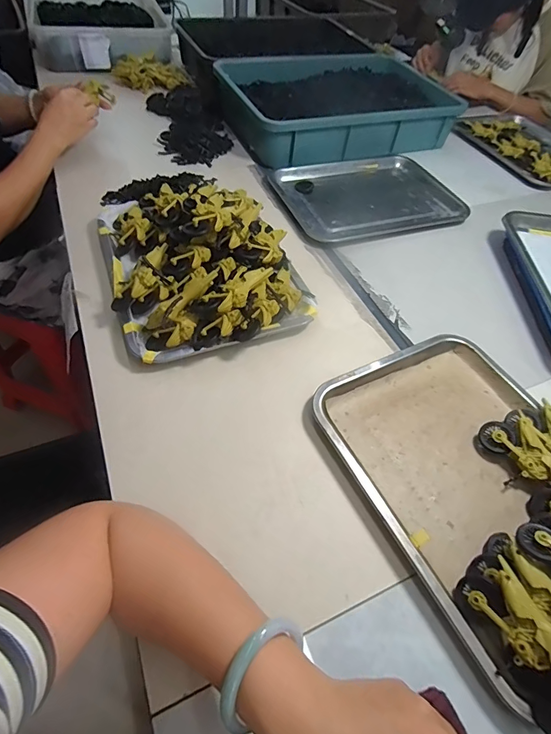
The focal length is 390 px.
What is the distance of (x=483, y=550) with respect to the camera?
379 millimetres

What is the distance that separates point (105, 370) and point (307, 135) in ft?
2.107

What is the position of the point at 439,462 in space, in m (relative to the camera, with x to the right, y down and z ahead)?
(0.184, 0.107, 0.436)

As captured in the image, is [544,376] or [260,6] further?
[260,6]

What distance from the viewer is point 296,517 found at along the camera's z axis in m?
0.393

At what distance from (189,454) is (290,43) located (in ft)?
4.738

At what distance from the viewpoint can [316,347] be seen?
535 mm

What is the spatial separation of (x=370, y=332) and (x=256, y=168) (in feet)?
1.637

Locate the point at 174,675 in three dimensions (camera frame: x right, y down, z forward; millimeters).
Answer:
(-80, 245, 311)

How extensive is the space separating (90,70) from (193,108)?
40.1 cm

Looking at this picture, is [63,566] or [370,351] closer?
[63,566]

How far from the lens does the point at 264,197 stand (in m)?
0.755

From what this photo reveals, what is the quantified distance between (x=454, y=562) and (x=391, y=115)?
86.9 cm

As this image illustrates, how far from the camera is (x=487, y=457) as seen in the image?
1.463 ft

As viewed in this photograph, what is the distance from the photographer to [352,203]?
768 millimetres

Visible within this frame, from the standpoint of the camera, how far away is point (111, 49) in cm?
105.8

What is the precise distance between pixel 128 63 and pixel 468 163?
0.914 metres

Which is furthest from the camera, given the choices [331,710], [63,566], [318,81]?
[318,81]

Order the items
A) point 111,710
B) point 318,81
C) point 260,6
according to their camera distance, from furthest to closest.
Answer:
point 260,6 → point 318,81 → point 111,710

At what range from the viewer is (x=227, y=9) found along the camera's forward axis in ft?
4.454

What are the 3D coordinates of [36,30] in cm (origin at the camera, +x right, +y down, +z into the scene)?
(-61.9, -87.4, 100.5)

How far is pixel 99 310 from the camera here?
1.798 feet
